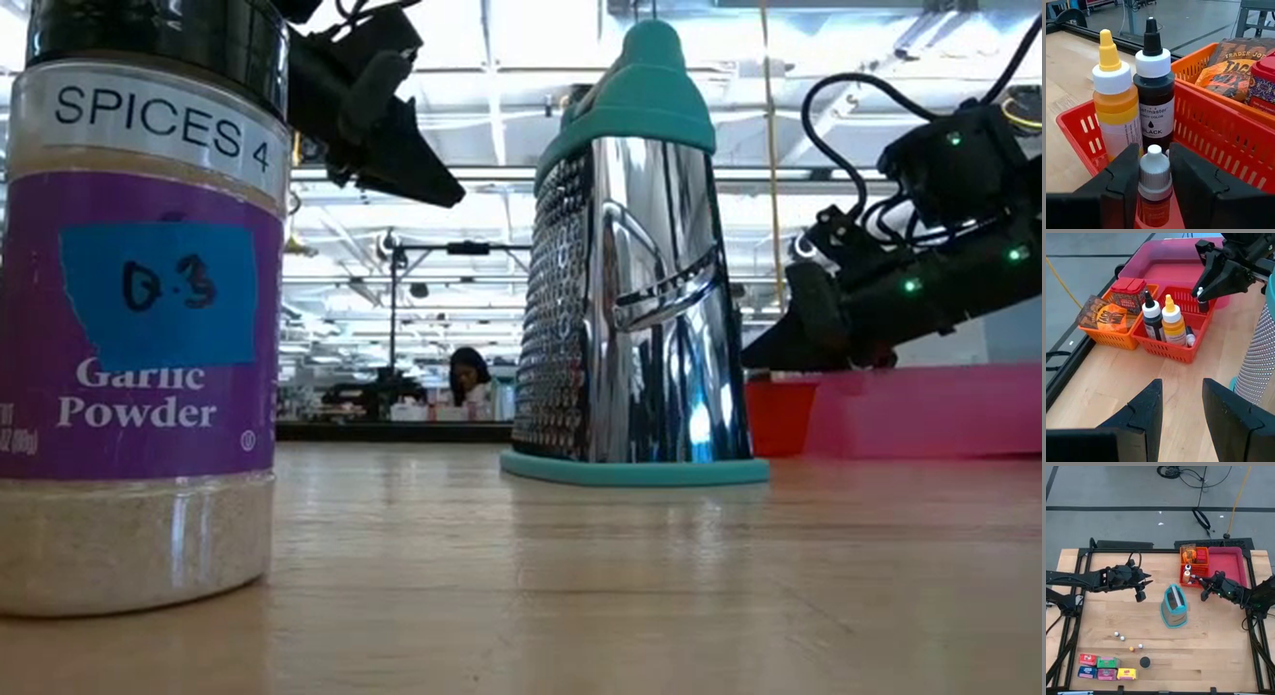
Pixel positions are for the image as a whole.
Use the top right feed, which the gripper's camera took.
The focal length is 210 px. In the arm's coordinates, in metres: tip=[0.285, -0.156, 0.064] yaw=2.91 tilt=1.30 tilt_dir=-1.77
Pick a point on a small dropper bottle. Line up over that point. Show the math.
Small dropper bottle: at (1154, 184)
Spot straight below the gripper: (1159, 220)
Offset right in the picture ≈ -0.001 m
Offset up in the picture ≈ -0.022 m (as if seen from straight overhead; perspective puts the point's pixel above the landing spot)
Picture right, in the arm's axes = (cos(yaw), sin(yaw)) = (cos(2.91), sin(2.91)) = (-0.973, 0.230)
Picture up, in the arm's axes = (-sin(yaw), cos(yaw)) = (-0.230, -0.973)
Move = offset right · picture right + offset up · picture up = -0.001 · (-0.973, 0.230) + (-0.022) · (-0.230, -0.973) = (0.006, 0.021) m
New position = tip + move = (0.285, -0.156) + (0.006, 0.021) = (0.291, -0.135) m
Distance to move = √(0.006² + 0.021²) = 0.022 m
Already lined up (within 0.02 m)? 0.022 ≥ 0.02, so no
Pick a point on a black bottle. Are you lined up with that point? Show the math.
Black bottle: at (1155, 95)
Spot straight below the gripper: (1159, 220)
Offset right in the picture ≈ 0.006 m
Offset up in the picture ≈ 0.060 m
Picture right, in the arm's axes = (cos(yaw), sin(yaw)) = (cos(2.91), sin(2.91)) = (-0.973, 0.230)
Picture up, in the arm's axes = (-sin(yaw), cos(yaw)) = (-0.230, -0.973)
Move = offset right · picture right + offset up · picture up = 0.006 · (-0.973, 0.230) + 0.060 · (-0.230, -0.973) = (-0.020, -0.057) m
New position = tip + move = (0.285, -0.156) + (-0.020, -0.057) = (0.265, -0.213) m
Distance to move = √((-0.020)² + (-0.057)²) = 0.060 m
Lined up (within 0.02 m)? 0.060 ≥ 0.02, so no
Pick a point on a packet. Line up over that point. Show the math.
Packet: at (1228, 67)
Spot straight below the gripper: (1159, 220)
Offset right in the picture ≈ 0.099 m
Offset up in the picture ≈ 0.152 m
Picture right, in the arm's axes = (cos(yaw), sin(yaw)) = (cos(2.91), sin(2.91)) = (-0.973, 0.230)
Picture up, in the arm's axes = (-sin(yaw), cos(yaw)) = (-0.230, -0.973)
Move = offset right · picture right + offset up · picture up = 0.099 · (-0.973, 0.230) + 0.152 · (-0.230, -0.973) = (-0.131, -0.125) m
New position = tip + move = (0.285, -0.156) + (-0.131, -0.125) = (0.154, -0.281) m
Distance to move = √((-0.131)² + (-0.125)²) = 0.181 m
Already lined up (within 0.02 m)? 0.181 ≥ 0.02, so no
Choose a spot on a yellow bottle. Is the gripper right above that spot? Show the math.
Yellow bottle: at (1115, 104)
Spot straight below the gripper: (1159, 220)
Offset right in the picture ≈ -0.023 m
Offset up in the picture ≈ 0.042 m
Picture right, in the arm's axes = (cos(yaw), sin(yaw)) = (cos(2.91), sin(2.91)) = (-0.973, 0.230)
Picture up, in the arm's axes = (-sin(yaw), cos(yaw)) = (-0.230, -0.973)
Move = offset right · picture right + offset up · picture up = -0.023 · (-0.973, 0.230) + 0.042 · (-0.230, -0.973) = (0.013, -0.046) m
New position = tip + move = (0.285, -0.156) + (0.013, -0.046) = (0.298, -0.202) m
Distance to move = √(0.013² + (-0.046)²) = 0.048 m
Lined up (within 0.02 m)? 0.048 ≥ 0.02, so no
